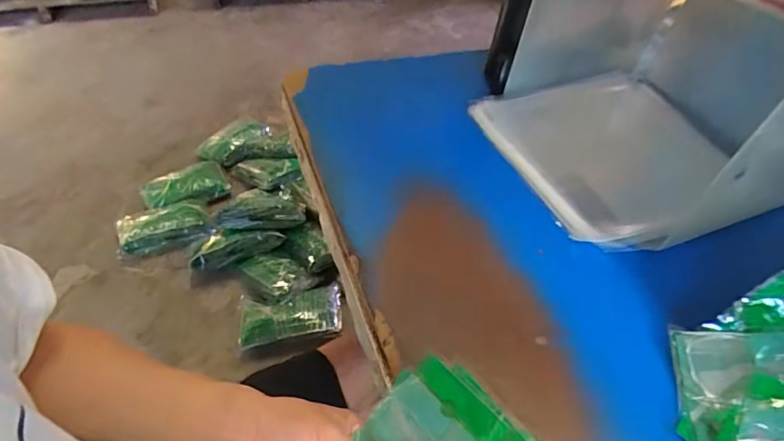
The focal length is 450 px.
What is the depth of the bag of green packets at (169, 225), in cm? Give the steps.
Endpoints: (118, 241), (209, 217)
Real span ~ 30.7 cm
Apparent span = sqrt((209 - 118)**2 + (241 - 217)**2) = 94 px
Depth = focal length * real span / apparent span = 450 * 30.7 / 94 = 147.0 cm
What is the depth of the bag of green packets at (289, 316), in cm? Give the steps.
Endpoints: (240, 326), (341, 307)
Real span ~ 28.0 cm
Apparent span = sqrt((341 - 240)**2 + (326 - 307)**2) = 103 px
Depth = focal length * real span / apparent span = 450 * 28.0 / 103 = 122.3 cm
